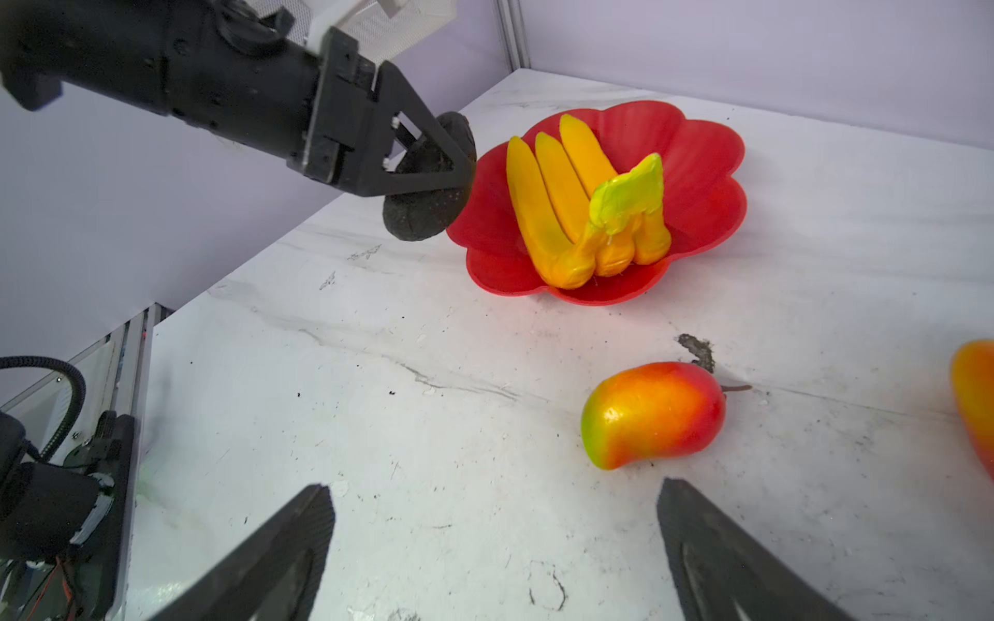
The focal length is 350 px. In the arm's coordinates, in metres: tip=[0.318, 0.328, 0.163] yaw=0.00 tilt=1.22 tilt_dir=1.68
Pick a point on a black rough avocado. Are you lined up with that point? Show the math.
Black rough avocado: pixel (420, 215)
Going straight down, the gripper lands at: (561, 569)
Gap right in the picture ≈ -0.053 m
Gap up in the picture ≈ 0.173 m
Picture right, in the arm's axes = (cos(yaw), sin(yaw)) = (cos(0.00), sin(0.00)) = (1.000, 0.000)
Picture up, in the arm's axes = (-sin(yaw), cos(yaw)) = (0.000, 1.000)
Move = gap right × picture right + gap up × picture up = -0.053 × (1.000, 0.000) + 0.173 × (0.000, 1.000) = (-0.053, 0.173) m
Goal = tip + move = (0.318, 0.328) + (-0.053, 0.173) = (0.265, 0.501) m
Length of the move = √((-0.053)² + 0.173²) = 0.181 m
Lined up (within 0.02 m)? 0.181 ≥ 0.02, so no
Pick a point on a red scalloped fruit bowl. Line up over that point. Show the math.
Red scalloped fruit bowl: pixel (699, 161)
Going straight down, the gripper lands at: (561, 569)
Gap right in the picture ≈ 0.166 m
Gap up in the picture ≈ 0.260 m
Picture right, in the arm's axes = (cos(yaw), sin(yaw)) = (cos(0.00), sin(0.00)) = (1.000, 0.000)
Picture up, in the arm's axes = (-sin(yaw), cos(yaw)) = (0.000, 1.000)
Move = gap right × picture right + gap up × picture up = 0.166 × (1.000, 0.000) + 0.260 × (0.000, 1.000) = (0.166, 0.260) m
Goal = tip + move = (0.318, 0.328) + (0.166, 0.260) = (0.484, 0.588) m
Length of the move = √(0.166² + 0.260²) = 0.308 m
Lined up to begin with (within 0.02 m)? 0.308 ≥ 0.02, so no
